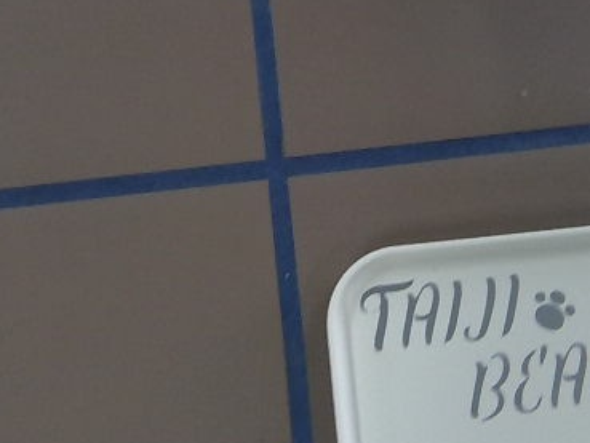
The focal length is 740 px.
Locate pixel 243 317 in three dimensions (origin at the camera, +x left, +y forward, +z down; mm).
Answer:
(25, 365, 47)

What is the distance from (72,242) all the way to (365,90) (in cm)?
16.2

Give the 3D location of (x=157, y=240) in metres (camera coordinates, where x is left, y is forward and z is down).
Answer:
(0.067, 0.367, 0.009)

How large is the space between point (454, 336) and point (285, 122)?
0.441 feet

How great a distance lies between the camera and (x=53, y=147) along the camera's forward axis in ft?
1.213

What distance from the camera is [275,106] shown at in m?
0.371

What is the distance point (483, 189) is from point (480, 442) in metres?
0.123

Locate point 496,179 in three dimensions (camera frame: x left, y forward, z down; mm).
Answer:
(-101, 369, -21)

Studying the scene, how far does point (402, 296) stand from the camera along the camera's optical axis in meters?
0.363

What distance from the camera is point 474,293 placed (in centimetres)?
36.4

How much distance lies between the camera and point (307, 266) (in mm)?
366

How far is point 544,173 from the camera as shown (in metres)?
0.369

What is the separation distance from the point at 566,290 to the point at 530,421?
0.066 meters

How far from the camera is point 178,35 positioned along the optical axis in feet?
1.223

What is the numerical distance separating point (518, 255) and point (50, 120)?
0.241 meters

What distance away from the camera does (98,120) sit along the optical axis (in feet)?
1.215

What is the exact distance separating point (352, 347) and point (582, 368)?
113 mm

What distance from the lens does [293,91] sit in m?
0.371
